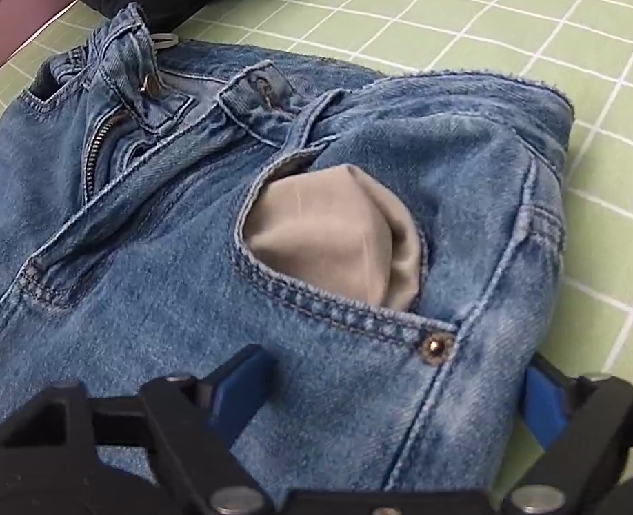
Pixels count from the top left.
What is the distance between the camera and pixel <394, 1>? Measure in mm. Number only.

292

What is the distance between the camera and pixel <580, 302>? Measure in mm. Number only.

157

What is the distance between the camera and pixel <568, 348>? Measure in mm. Number only.

150

